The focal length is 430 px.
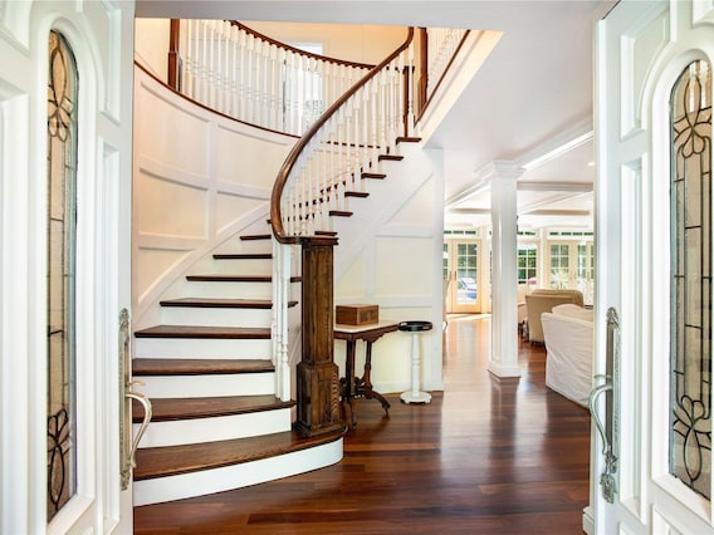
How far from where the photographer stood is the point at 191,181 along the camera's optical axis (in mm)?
3676

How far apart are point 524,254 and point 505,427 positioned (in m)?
9.42

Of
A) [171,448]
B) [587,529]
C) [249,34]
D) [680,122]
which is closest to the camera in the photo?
[680,122]

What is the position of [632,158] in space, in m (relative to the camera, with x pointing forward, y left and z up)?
(1.31, -0.87, 0.34)

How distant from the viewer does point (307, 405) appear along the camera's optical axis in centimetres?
256

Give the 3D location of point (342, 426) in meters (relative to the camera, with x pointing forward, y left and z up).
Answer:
(2.63, 0.09, -0.98)

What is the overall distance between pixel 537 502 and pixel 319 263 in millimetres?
1700

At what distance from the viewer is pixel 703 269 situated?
110cm

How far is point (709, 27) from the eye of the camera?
3.24 feet

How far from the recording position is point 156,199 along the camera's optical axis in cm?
327

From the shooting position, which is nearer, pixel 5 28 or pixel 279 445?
pixel 5 28

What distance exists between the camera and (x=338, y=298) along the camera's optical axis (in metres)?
3.90

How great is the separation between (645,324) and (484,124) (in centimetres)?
250

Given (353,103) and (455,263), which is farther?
(455,263)

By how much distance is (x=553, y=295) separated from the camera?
6.15 meters

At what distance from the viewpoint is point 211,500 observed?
7.01 ft

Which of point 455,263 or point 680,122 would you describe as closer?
point 680,122

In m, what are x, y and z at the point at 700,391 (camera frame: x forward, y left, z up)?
(1.11, -0.92, -0.33)

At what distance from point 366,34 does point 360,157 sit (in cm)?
356

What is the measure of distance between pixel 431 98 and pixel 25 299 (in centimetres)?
339

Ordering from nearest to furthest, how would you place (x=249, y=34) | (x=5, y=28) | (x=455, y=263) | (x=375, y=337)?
(x=5, y=28)
(x=375, y=337)
(x=249, y=34)
(x=455, y=263)

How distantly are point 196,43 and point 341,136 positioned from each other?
159cm

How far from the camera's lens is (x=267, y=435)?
8.22 ft
